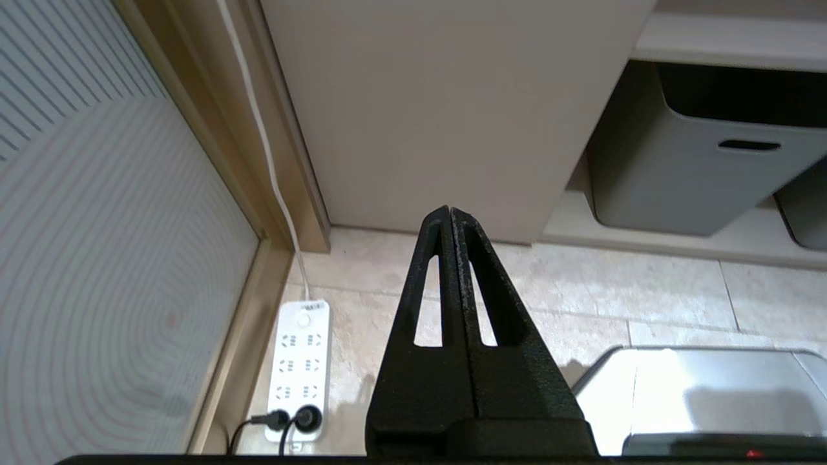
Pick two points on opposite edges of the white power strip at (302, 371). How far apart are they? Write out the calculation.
True span ≈ 8.9 cm
Edge pixels: (272, 370), (328, 372)
Span in pixels = √((328 − 272)² + (372 − 370)²) = 56 px
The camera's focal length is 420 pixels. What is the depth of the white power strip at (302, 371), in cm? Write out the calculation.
Depth = focal length × true span ÷ span in pixels = 420 × 8.9 ÷ 56 = 66.8 cm
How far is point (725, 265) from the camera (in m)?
0.797
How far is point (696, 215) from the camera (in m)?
0.721
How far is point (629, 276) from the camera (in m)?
0.787
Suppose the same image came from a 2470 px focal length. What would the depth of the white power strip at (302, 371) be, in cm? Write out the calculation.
Depth = focal length × true span ÷ span in pixels = 2470 × 8.9 ÷ 56 = 392.6 cm
